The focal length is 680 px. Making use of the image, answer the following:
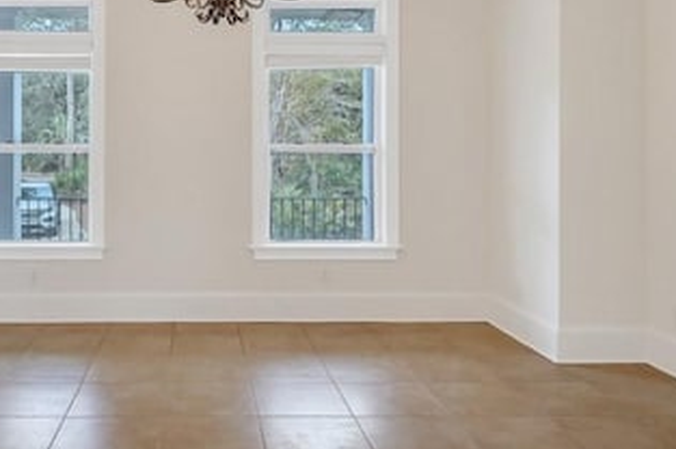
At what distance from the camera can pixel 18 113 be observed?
15.7 feet

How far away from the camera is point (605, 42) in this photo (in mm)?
4423

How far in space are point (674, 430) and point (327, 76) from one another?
120 inches

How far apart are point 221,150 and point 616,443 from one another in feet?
9.83

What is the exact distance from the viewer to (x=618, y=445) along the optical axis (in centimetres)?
338

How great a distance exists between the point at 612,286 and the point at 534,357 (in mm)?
636

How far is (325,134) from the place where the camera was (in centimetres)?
527

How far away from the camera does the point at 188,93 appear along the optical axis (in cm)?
489

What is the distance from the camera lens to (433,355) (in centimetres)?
458

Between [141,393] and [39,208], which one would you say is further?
[39,208]

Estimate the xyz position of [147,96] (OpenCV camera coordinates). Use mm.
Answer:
(-1408, -951, 4821)

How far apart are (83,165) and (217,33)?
56.2 inches

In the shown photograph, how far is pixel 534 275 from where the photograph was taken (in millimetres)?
4845

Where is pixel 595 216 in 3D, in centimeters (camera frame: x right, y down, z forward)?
(151, -7, 451)

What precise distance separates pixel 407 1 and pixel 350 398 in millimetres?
2998

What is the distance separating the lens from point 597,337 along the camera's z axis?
4599 millimetres

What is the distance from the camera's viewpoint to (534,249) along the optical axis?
483cm

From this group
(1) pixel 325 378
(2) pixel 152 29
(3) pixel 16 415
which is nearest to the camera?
(3) pixel 16 415

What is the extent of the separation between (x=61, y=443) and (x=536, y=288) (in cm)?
316

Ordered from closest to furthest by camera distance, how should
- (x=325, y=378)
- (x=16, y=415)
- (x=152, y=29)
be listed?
(x=16, y=415) < (x=325, y=378) < (x=152, y=29)

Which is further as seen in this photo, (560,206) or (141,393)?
(560,206)

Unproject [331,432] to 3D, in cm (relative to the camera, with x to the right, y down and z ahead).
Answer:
(-5, 93, 326)
